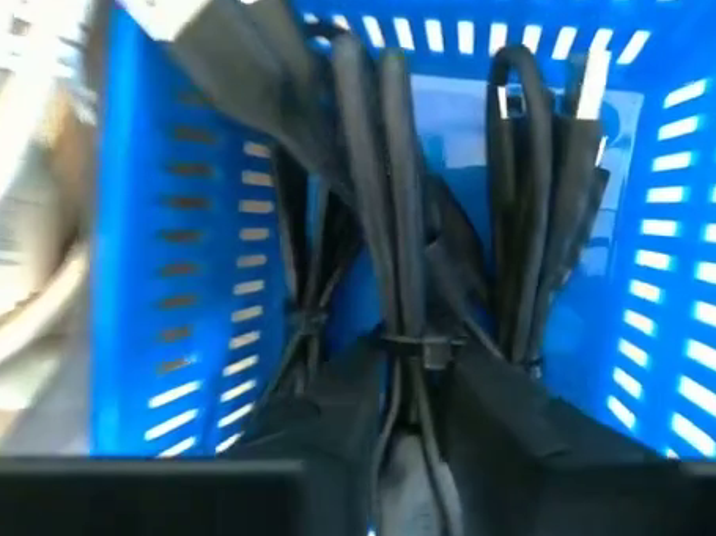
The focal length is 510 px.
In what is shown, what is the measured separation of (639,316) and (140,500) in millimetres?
109

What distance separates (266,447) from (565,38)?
98 millimetres

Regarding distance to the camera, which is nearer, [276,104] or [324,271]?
[276,104]

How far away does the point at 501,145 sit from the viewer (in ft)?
0.355

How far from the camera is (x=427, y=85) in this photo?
5.20 inches

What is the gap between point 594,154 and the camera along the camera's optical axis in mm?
100

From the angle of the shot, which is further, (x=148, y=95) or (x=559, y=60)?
(x=559, y=60)

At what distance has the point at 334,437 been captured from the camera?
0.063 meters

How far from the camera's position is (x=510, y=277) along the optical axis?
4.20 inches

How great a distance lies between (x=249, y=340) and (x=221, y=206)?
35mm

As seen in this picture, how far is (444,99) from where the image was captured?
130mm

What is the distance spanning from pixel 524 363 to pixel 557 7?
0.231 feet

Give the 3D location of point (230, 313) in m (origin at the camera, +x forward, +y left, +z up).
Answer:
(0.121, 0.030, -0.011)

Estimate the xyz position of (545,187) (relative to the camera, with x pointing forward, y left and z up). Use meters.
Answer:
(0.101, -0.037, 0.016)

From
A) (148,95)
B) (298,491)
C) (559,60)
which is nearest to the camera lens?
(298,491)

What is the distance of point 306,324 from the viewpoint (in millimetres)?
118

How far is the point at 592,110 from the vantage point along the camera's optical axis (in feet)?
0.331

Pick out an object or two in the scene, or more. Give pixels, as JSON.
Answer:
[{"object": "zip tie", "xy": [405, 354]}, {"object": "black bundled USB cable", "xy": [405, 220]}]
